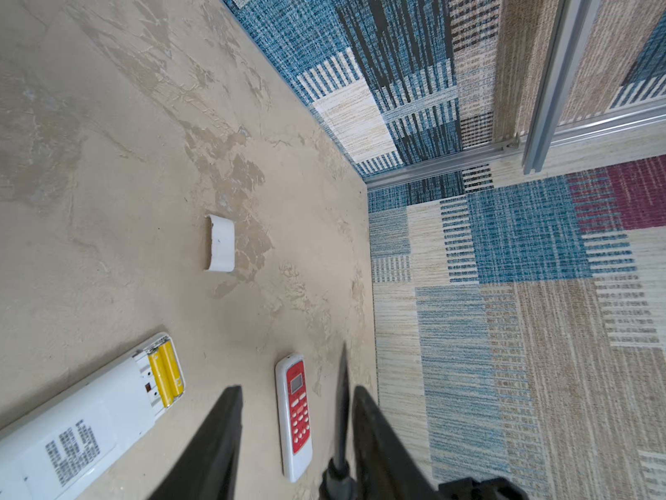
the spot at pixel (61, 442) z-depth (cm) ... 14.2
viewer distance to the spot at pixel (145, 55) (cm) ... 22.7
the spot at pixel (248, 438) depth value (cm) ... 29.9
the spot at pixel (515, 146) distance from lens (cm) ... 72.6
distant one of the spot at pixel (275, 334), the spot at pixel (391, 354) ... spot at pixel (391, 354)
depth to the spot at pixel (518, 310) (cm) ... 67.7
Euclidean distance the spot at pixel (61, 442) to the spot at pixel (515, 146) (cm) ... 89.1
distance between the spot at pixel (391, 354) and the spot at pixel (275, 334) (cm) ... 48.4
